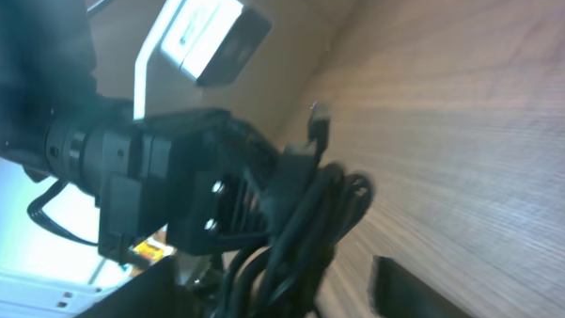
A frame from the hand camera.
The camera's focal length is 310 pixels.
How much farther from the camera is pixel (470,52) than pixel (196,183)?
approximately 20.9 centimeters
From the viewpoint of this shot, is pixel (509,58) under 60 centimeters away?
yes
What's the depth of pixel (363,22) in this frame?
approximately 74.1 centimeters
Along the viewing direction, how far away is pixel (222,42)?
approximately 12.7 centimeters
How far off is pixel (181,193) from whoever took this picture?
approximately 14.0 centimeters
